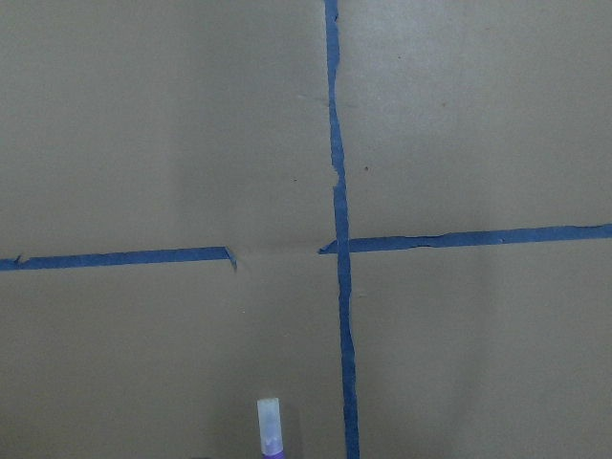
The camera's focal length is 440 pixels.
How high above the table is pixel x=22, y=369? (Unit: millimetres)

around 0 mm

